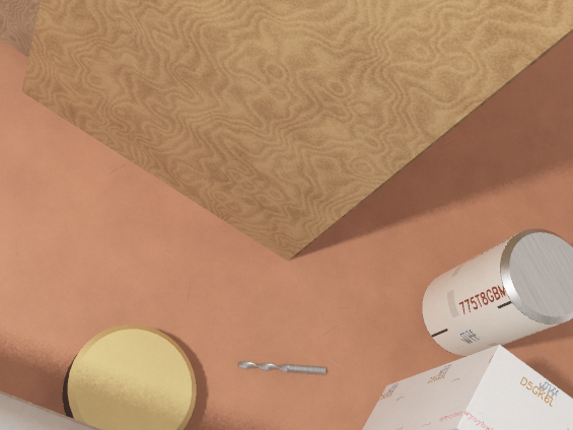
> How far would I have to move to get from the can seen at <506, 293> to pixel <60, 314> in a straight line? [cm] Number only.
30
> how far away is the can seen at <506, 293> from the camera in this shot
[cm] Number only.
65
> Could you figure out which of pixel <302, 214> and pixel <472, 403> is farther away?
pixel <302, 214>
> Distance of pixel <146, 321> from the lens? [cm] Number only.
69
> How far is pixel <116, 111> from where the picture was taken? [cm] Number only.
67
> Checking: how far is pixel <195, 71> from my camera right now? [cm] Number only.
58
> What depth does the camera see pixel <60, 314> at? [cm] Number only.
67
